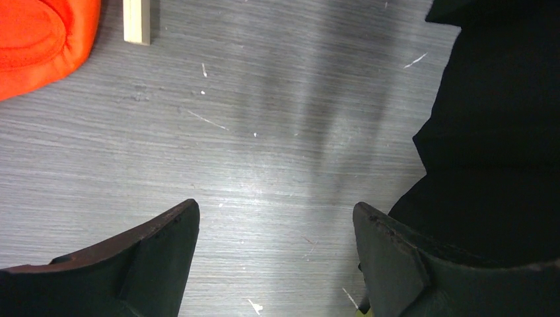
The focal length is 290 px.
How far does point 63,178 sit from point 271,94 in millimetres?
189

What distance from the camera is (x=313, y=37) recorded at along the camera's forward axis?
23.7 centimetres

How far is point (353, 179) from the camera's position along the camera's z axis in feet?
0.926

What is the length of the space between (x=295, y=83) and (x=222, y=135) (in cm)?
7.8

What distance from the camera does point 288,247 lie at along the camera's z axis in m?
0.292

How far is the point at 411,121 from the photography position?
0.274 meters

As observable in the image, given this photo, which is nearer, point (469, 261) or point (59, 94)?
point (469, 261)

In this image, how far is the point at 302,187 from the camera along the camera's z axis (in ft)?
0.904

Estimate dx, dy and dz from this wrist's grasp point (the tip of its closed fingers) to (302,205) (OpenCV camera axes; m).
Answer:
(0.024, 0.027, 0.132)

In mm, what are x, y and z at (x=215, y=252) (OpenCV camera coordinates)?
(-63, 91, 280)

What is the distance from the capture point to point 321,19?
234mm

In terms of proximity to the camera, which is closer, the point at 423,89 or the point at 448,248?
the point at 448,248

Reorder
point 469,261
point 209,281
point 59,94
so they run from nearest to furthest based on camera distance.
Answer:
1. point 469,261
2. point 59,94
3. point 209,281

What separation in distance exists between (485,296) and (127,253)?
0.085 meters

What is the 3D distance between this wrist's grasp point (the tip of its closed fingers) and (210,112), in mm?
122

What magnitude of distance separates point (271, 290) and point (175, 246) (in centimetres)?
22.2

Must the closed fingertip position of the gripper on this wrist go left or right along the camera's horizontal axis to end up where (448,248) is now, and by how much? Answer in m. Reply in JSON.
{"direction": "right", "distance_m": 0.054}

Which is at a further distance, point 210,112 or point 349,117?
point 349,117

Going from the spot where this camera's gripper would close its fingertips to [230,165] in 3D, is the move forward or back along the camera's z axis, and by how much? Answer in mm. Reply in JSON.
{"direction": "forward", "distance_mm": 108}

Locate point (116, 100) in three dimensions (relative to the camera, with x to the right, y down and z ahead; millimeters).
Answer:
(-130, -48, 226)

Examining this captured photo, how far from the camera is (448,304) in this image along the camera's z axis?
2.60 inches

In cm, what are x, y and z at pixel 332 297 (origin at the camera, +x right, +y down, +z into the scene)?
(6.0, 15.5, 32.2)

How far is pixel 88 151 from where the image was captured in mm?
233

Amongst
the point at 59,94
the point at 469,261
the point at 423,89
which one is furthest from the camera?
the point at 423,89

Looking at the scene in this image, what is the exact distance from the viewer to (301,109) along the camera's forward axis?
253 millimetres

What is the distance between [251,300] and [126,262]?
10.24 inches

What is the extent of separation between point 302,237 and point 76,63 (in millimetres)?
243
